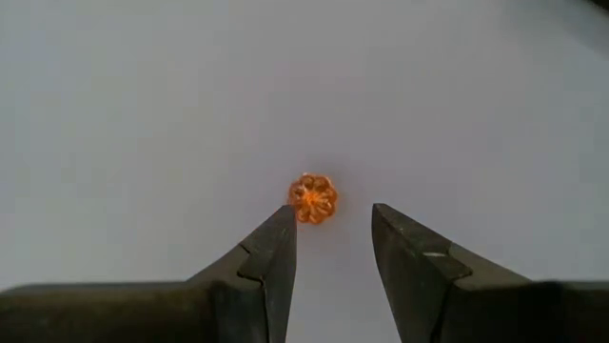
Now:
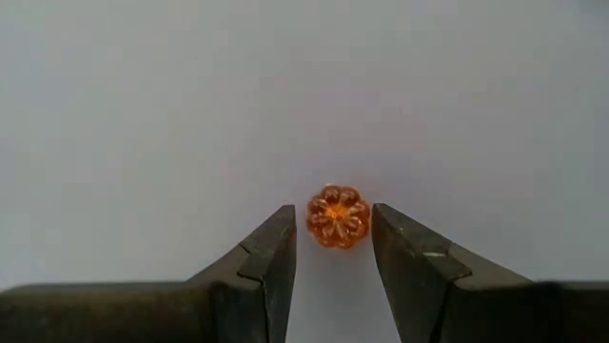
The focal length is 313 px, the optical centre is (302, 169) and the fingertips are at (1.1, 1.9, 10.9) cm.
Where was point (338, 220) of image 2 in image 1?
[312, 203]
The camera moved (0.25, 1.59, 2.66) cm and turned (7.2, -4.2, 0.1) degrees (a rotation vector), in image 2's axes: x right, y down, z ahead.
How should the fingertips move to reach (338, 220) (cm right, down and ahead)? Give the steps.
Same point in image 1: (312, 203)
Lens distortion: small
With the camera's turn undone = (312, 203) rotated by (-7.2, 4.2, -0.1) degrees = (336, 244)
Parallax in y = 244 − 220 = 24 px
Pixels from centre = 244 − 169 = 75 px
Depth = (focal length × move down − pixels from centre × move ahead) / parallax = (313 × 1.59 − 75 × 2.66) / 24 = (497.67 − 199.5) / 24 = 298.17 / 24 = 12.4 cm
Right of the camera = (x − centre x) × depth / focal length = (338 − 302) × 12.4 / 313 = 1.4 cm
Down from the camera = (y − centre y) × depth / focal length = (220 − 169) × 12.4 / 313 = 2.0 cm
Offset = (right, down, depth) − fingertips = (1.4, 2.0, 12.4) − (1.1, 1.9, 10.9) = (0.3, 0.1, 1.5) cm
Between the fingers? maybe
